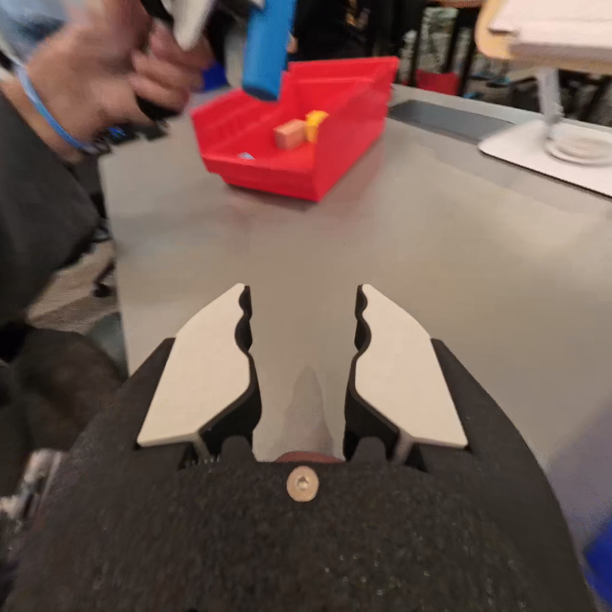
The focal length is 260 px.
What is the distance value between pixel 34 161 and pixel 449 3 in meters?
2.86

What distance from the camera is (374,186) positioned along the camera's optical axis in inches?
15.23

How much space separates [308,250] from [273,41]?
0.590 ft

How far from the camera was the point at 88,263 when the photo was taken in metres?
1.54

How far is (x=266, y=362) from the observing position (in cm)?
22.7

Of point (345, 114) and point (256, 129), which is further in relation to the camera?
point (256, 129)

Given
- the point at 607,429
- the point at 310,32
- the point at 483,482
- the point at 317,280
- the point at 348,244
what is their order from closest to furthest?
the point at 483,482
the point at 607,429
the point at 317,280
the point at 348,244
the point at 310,32

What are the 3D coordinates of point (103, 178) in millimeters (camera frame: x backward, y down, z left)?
(-526, -261, 415)

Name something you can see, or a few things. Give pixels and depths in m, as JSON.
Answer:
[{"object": "red bin", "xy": [298, 139], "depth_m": 0.504}, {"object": "grey table", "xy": [430, 265], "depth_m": 0.275}]

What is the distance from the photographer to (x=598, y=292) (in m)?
0.23

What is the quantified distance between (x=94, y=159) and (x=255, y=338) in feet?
4.31

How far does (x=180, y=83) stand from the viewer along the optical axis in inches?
9.06

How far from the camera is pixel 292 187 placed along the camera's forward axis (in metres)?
0.36

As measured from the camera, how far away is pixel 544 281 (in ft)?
0.80

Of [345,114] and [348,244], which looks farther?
[345,114]

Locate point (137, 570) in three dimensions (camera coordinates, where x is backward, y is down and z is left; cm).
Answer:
(-3.9, 4.0, 2.6)

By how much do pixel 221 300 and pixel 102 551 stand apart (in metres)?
0.08

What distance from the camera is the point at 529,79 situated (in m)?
2.26
